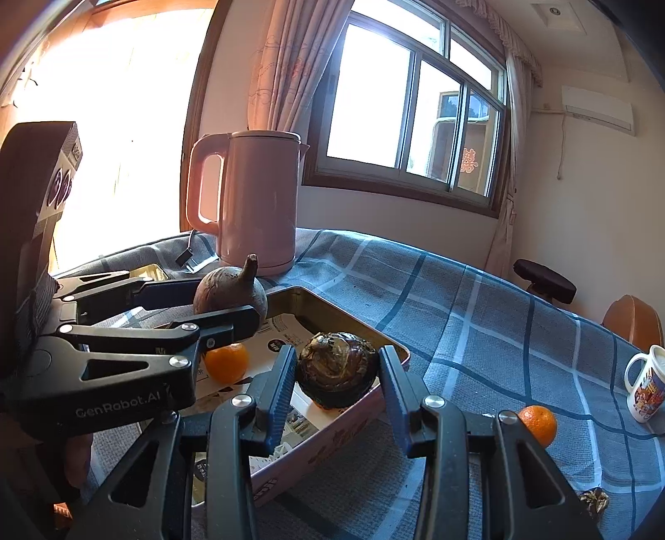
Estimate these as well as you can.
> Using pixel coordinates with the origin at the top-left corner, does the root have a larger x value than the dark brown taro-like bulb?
No
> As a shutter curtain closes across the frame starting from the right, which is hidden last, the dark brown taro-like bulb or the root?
The root
